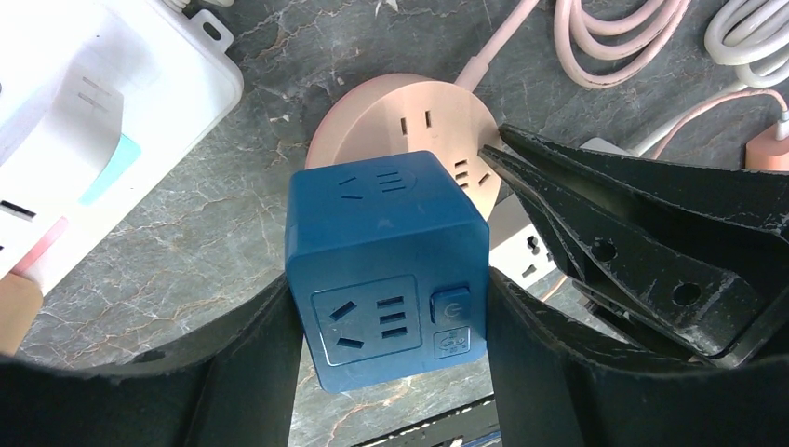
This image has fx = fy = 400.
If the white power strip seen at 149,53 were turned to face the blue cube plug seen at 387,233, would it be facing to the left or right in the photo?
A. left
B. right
B.
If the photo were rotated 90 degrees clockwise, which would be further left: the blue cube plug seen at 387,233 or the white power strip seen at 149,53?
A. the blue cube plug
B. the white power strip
A.
